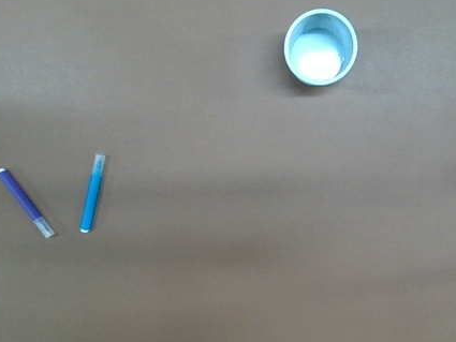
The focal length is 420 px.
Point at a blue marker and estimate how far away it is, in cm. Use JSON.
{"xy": [97, 175], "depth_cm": 65.4}
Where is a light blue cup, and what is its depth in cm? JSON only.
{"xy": [321, 41], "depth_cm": 59.2}
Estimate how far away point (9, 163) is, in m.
0.668
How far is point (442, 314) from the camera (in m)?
0.671
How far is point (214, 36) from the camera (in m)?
0.605
